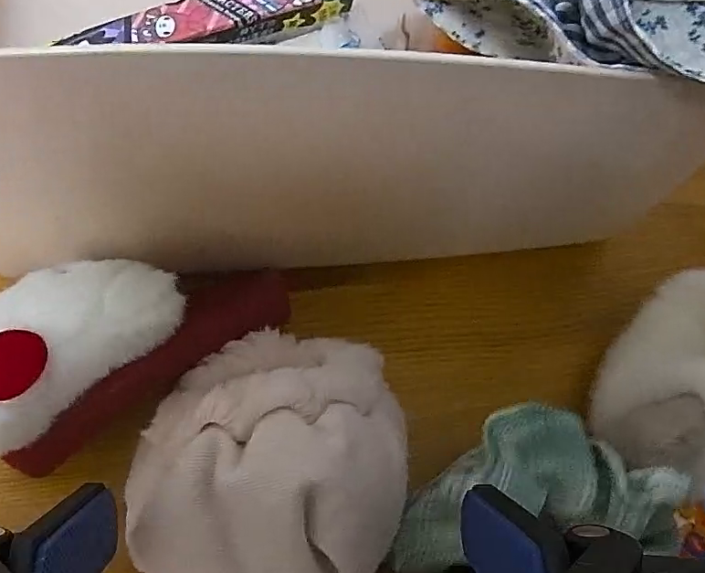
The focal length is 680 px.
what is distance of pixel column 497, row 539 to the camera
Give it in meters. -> 0.116 m
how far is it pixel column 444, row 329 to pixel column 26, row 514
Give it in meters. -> 0.162 m
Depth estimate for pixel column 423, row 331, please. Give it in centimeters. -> 25.6 cm
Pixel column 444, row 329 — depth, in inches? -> 10.2 in
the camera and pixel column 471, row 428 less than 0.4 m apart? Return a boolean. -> true
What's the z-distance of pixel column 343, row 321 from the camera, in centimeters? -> 24.9 cm
